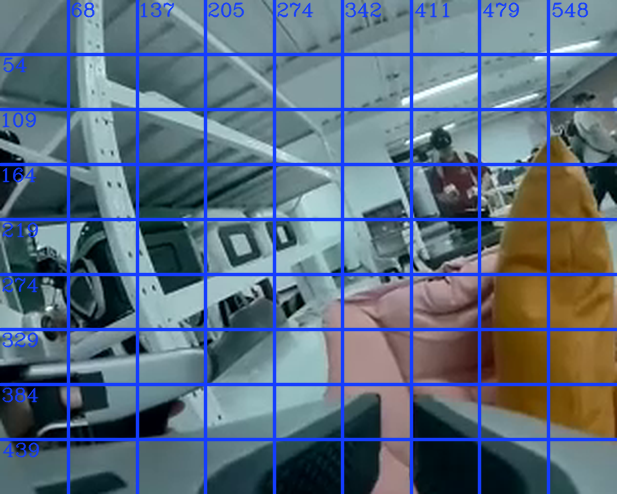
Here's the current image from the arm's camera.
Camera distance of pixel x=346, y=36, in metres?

around 2.7 m

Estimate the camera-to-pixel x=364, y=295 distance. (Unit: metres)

around 0.7 m

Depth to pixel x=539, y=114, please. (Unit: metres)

around 4.1 m

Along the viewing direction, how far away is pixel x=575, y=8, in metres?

around 2.2 m

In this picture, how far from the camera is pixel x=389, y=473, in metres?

around 0.4 m

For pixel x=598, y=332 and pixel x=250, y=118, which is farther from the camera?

pixel x=250, y=118

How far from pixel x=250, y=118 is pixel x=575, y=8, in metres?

around 4.4 m

